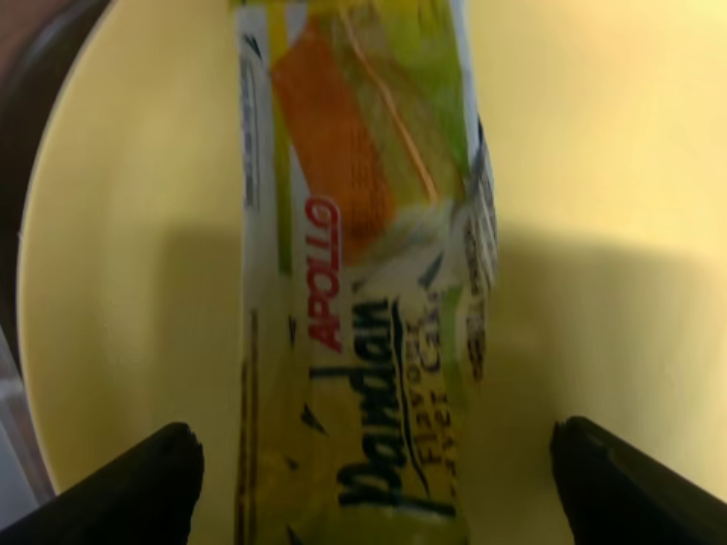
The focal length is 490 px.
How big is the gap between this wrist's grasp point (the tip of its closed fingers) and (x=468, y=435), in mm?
22

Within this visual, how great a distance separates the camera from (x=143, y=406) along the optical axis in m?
0.107

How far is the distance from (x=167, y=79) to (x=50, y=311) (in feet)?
0.189

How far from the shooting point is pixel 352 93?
0.306 ft

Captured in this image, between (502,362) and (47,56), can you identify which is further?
(47,56)

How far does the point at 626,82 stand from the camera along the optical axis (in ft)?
0.337

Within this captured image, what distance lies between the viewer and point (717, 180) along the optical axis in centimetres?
9.7

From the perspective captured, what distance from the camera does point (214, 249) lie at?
11.4 cm

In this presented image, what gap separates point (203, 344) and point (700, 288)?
0.105 m

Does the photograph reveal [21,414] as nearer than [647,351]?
No

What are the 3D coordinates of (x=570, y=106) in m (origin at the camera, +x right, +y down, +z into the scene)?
(0.044, -0.036, 0.105)

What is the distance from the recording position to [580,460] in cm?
8.6

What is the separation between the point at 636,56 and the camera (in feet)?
0.337

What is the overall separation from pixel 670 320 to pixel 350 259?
0.212 feet

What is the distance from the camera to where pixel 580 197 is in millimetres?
102

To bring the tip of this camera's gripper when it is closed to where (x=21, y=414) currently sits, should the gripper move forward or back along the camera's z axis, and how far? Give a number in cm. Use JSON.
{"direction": "forward", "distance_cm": 2.7}

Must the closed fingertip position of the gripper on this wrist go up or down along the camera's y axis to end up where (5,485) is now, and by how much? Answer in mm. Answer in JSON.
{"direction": "down", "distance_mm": 18}

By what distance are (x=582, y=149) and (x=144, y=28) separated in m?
0.099

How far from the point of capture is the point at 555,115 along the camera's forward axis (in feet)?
0.345

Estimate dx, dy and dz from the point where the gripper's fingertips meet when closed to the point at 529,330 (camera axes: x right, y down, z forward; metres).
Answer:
(0.034, -0.022, 0.006)

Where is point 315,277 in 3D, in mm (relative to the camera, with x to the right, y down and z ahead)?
(-9, 1, 92)

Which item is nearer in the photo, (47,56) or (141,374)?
(141,374)

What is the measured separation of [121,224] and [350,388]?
65mm

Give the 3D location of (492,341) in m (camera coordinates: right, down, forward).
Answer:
(0.027, 0.014, 0.102)
